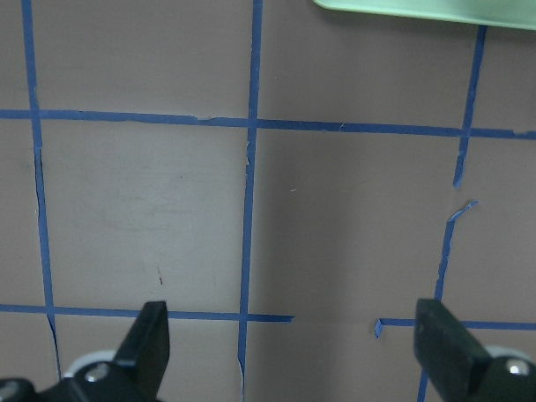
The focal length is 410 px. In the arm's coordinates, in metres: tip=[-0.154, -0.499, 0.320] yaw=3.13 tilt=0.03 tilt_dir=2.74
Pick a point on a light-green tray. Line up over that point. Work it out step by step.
Light-green tray: pixel (513, 13)
Going straight down, the gripper lands at: (269, 183)
Offset right in the image ≈ 0.260 m
Offset up in the image ≈ 0.174 m
Image right, in the arm's axes = (cos(yaw), sin(yaw)) = (cos(3.13), sin(3.13)) = (-1.000, 0.012)
Image up, in the arm's axes = (-sin(yaw), cos(yaw)) = (-0.012, -1.000)
Move = offset right × image right + offset up × image up = 0.260 × (-1.000, 0.012) + 0.174 × (-0.012, -1.000) = (-0.262, -0.171) m
Goal = tip + move = (-0.154, -0.499) + (-0.262, -0.171) = (-0.416, -0.670) m
Distance to move = √((-0.262)² + (-0.171)²) = 0.313 m
Lined up before moving (within 0.02 m)? 0.313 ≥ 0.02, so no
